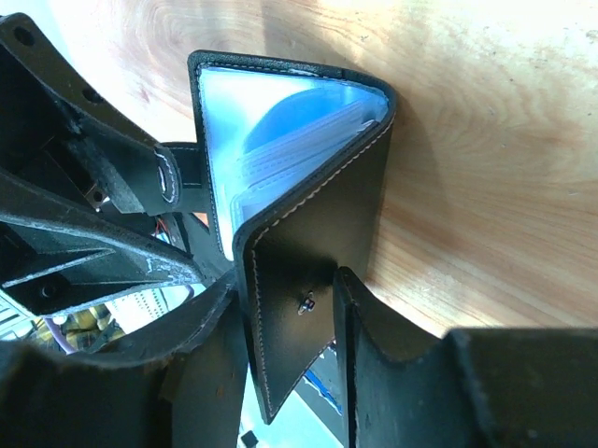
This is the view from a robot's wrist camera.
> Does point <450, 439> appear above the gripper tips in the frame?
no
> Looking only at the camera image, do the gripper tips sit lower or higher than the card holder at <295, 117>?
lower
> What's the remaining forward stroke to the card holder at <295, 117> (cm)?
4.1cm
